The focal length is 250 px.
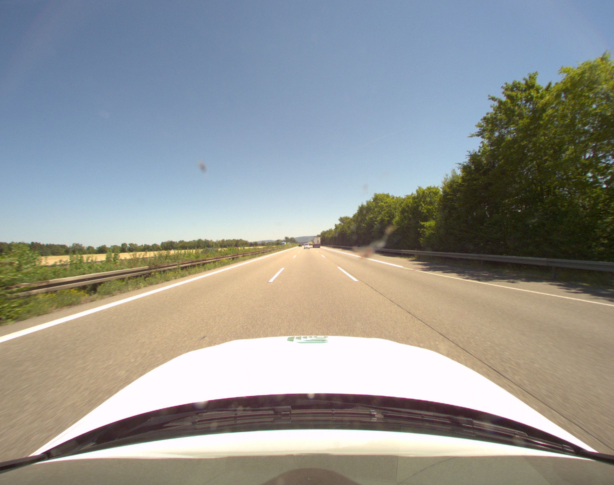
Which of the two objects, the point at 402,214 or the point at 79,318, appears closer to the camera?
the point at 79,318

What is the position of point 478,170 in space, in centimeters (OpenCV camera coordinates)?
(1116, -464, 1648)

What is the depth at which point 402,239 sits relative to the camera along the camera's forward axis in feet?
97.1

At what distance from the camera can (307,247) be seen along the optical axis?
7537cm

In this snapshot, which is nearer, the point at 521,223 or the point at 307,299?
the point at 307,299

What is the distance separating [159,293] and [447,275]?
11.3 meters

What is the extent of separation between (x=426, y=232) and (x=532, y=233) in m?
11.3

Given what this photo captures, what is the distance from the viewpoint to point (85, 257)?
30.3ft

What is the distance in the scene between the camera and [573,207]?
11278 mm

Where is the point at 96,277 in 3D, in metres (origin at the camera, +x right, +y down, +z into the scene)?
(-6.76, 1.12, 8.01)

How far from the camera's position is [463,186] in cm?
1761

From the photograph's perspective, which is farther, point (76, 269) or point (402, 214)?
point (402, 214)

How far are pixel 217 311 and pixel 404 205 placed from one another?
27.7 m

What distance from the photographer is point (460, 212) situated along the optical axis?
18387 millimetres

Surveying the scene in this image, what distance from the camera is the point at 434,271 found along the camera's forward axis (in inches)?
507

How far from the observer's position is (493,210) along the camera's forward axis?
50.4 feet

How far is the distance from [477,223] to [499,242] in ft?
7.29

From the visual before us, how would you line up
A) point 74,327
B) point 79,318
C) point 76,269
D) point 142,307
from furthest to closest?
1. point 76,269
2. point 142,307
3. point 79,318
4. point 74,327

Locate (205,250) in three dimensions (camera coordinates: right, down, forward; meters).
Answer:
(-8.08, 0.61, 19.96)

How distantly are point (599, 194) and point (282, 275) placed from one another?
14738mm

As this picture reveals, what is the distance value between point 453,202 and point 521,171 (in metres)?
6.00

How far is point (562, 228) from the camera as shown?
10932 millimetres

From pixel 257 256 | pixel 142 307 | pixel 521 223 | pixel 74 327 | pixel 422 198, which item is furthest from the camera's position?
pixel 257 256
